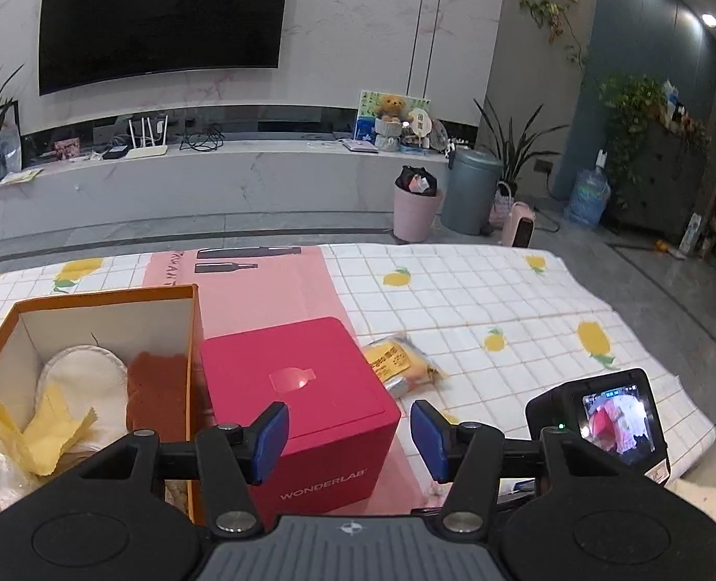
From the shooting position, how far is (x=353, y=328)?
48.7cm

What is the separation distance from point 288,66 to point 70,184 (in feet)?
3.784

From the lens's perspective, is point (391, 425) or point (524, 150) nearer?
point (391, 425)

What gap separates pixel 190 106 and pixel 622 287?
2.352m

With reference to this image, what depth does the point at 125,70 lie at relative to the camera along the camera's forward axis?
4.269 feet

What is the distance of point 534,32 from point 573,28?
1.138ft

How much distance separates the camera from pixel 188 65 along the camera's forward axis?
4.577ft

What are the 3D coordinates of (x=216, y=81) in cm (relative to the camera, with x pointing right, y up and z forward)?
(-65.5, 99.9, 155.1)

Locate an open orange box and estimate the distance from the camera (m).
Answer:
[101, 299], 0.312 m

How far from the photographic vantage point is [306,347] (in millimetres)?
278

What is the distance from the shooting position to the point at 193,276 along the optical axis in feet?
1.750

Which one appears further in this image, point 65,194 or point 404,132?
point 404,132

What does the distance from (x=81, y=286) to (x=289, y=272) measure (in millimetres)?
332

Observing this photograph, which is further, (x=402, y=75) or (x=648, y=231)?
(x=648, y=231)

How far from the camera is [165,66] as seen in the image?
1.362 m

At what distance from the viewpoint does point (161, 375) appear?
330 mm

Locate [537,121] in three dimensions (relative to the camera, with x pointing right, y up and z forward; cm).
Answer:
(112.5, 107.9, 209.0)

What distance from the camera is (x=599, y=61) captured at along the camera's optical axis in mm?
1894

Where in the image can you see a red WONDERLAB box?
(296, 412)
